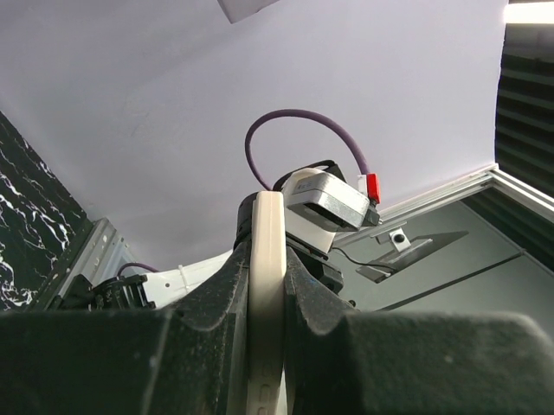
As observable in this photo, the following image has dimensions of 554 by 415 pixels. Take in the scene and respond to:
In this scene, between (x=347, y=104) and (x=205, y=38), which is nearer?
(x=205, y=38)

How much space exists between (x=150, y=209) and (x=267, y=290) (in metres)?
0.741

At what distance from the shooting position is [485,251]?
9.969 feet

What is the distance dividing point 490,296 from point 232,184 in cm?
280.0

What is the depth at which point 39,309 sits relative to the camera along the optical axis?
51.9 centimetres

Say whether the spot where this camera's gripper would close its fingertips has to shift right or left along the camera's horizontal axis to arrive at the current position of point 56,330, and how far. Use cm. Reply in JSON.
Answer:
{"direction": "left", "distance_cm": 1.9}

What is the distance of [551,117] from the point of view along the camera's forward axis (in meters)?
2.016

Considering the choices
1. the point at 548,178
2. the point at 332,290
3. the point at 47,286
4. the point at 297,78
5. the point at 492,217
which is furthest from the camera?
the point at 492,217

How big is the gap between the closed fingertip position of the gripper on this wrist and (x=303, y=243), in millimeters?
112

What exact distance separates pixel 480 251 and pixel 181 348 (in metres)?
3.588

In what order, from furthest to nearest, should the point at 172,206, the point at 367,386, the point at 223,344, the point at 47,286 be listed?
the point at 172,206, the point at 47,286, the point at 223,344, the point at 367,386

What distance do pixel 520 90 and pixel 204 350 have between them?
9.061ft

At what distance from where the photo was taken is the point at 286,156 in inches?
29.69

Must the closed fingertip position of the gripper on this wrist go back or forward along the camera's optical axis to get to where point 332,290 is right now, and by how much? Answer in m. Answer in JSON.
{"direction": "forward", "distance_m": 0.099}

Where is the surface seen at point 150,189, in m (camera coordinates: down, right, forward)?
(-0.046, -0.271, 0.760)

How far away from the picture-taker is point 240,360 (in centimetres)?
8.1

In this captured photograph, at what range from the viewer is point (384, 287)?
3.070 m

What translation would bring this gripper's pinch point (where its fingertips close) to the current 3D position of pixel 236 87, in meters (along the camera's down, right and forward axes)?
(-0.257, -0.064, 0.508)

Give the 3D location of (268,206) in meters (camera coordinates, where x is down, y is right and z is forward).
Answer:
(-0.002, -0.001, 0.133)

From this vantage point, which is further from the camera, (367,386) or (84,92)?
(84,92)

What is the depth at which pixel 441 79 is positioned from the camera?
700 mm

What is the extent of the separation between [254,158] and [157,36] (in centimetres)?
29.8

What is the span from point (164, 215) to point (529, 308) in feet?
9.633

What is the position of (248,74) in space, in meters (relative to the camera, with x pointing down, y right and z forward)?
(-0.260, -0.043, 0.648)

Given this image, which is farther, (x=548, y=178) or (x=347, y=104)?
(x=548, y=178)

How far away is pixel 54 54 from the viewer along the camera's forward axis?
59.8cm

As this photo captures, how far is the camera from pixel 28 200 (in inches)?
23.21
